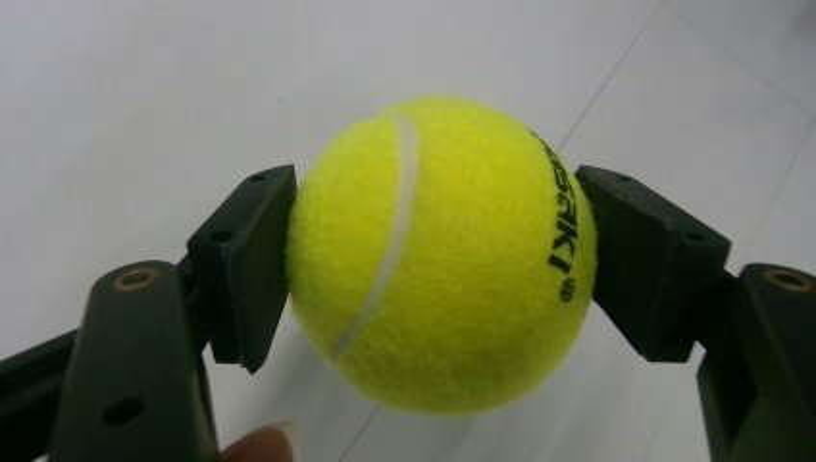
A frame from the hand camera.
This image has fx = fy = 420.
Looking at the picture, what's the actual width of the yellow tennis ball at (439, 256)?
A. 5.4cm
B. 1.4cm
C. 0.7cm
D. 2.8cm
A.
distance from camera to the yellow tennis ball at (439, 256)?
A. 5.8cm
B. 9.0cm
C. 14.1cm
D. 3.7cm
A.
